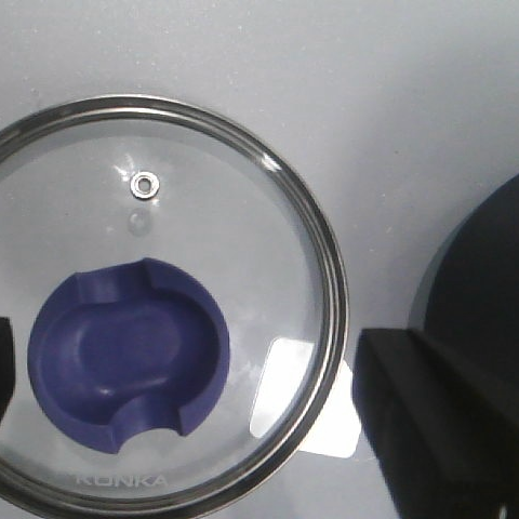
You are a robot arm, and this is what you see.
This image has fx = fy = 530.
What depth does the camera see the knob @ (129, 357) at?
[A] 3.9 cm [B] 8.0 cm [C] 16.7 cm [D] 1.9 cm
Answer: C
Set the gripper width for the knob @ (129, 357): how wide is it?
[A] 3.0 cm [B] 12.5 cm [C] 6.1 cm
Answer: C
